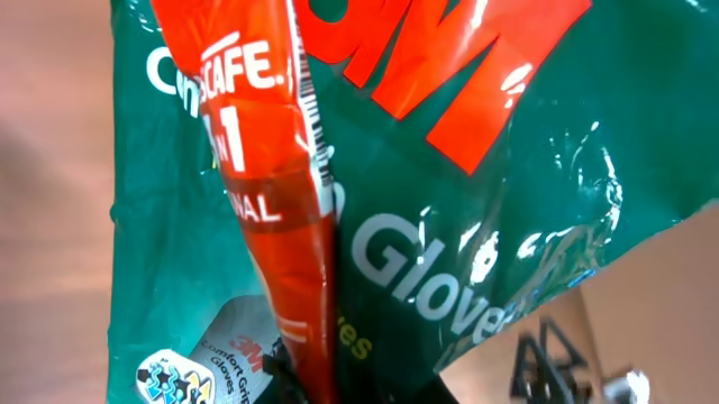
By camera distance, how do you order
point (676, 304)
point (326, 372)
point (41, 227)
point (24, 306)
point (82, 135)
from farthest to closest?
point (676, 304), point (82, 135), point (41, 227), point (24, 306), point (326, 372)

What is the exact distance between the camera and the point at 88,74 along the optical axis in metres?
0.42

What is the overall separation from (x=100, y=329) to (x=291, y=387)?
1.318ft

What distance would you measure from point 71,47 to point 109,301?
29.2 cm

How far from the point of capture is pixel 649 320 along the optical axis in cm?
83.3

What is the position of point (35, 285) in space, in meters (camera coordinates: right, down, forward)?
(-0.310, 0.079, 0.345)

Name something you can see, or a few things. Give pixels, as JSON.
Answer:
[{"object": "packet", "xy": [472, 225]}, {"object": "barcode strip", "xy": [317, 124]}]

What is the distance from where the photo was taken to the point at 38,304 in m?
0.34

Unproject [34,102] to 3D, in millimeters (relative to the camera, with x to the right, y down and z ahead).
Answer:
(-345, -106, 382)

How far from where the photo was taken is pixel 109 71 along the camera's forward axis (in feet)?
1.41

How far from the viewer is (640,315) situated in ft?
2.78

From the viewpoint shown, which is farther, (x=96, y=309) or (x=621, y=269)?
(x=621, y=269)

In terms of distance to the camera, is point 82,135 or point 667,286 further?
point 667,286

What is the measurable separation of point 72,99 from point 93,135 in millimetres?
45

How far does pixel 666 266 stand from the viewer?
0.81 m

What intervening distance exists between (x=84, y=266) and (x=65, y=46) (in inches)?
9.96

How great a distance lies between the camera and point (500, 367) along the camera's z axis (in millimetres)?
675

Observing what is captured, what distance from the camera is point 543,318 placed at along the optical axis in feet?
2.65
